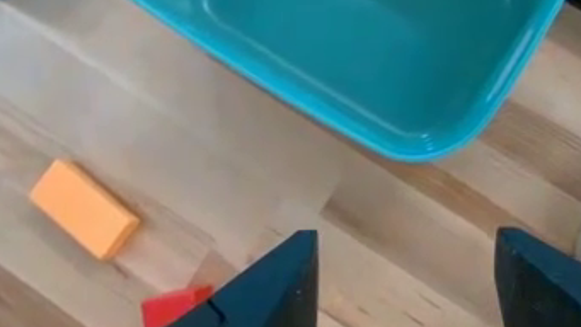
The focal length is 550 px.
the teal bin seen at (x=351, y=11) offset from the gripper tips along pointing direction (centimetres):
25.1
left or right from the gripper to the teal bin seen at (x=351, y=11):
left
